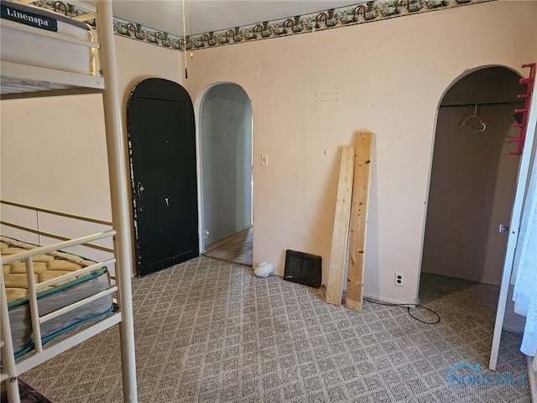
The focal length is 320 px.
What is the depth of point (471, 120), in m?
3.215
